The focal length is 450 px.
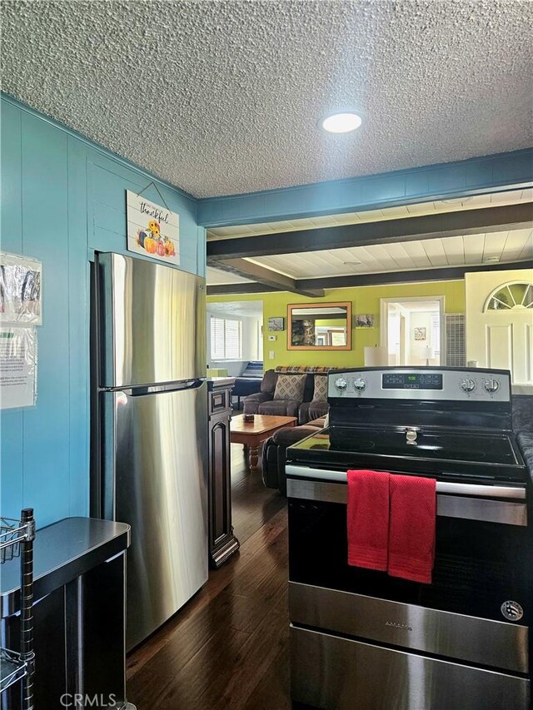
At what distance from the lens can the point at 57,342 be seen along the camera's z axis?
175 centimetres

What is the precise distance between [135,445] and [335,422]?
2.91ft

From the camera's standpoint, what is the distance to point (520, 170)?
2.04 meters

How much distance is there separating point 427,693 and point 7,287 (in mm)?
1935

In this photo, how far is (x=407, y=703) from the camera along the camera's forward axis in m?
1.47

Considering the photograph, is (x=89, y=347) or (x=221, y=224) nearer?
(x=89, y=347)

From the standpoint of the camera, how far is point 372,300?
728cm

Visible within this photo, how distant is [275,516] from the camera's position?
3.58m

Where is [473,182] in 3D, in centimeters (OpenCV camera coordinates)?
(99, -82, 213)

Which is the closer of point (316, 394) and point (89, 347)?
point (89, 347)

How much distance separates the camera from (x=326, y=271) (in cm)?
604

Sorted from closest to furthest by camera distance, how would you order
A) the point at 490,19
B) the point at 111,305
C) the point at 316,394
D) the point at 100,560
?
1. the point at 490,19
2. the point at 100,560
3. the point at 111,305
4. the point at 316,394

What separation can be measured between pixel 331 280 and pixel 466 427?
496 cm

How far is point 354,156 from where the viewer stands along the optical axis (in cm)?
206

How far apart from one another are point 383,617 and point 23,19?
204 cm

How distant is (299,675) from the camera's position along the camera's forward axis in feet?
5.29

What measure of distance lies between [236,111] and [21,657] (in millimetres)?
1812

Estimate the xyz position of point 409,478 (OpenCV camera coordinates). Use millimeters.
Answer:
(450, 388, 1409)

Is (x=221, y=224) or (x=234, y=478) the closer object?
(x=221, y=224)

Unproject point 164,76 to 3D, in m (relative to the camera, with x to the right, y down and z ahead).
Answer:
(-0.32, -0.87, 1.40)

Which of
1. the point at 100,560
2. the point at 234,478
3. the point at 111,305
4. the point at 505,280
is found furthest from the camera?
the point at 234,478

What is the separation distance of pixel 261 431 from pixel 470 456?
3435 mm

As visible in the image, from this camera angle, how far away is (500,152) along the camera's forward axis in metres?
2.04
